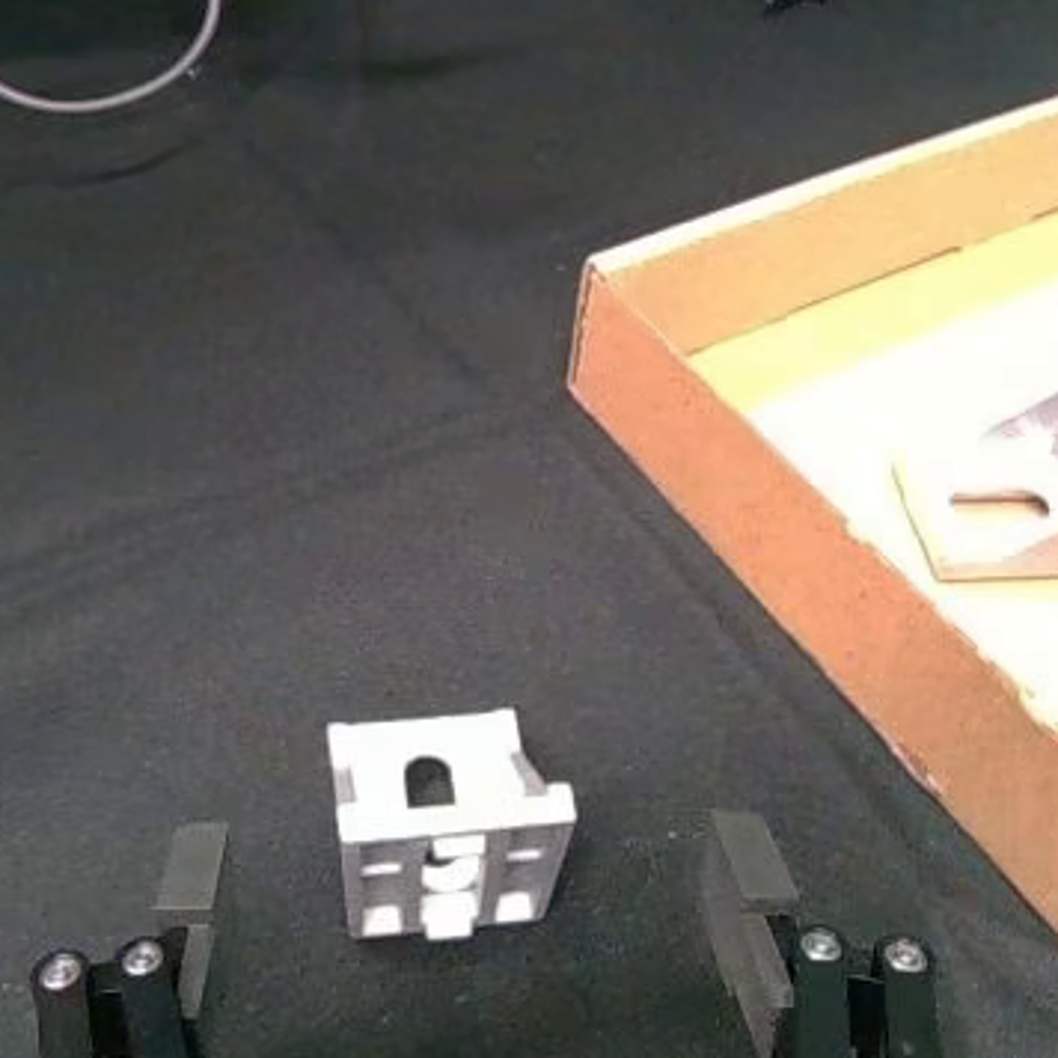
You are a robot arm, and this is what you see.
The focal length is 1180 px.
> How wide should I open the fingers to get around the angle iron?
A gripper closing on the angle iron needs an opening of about 0.035m.
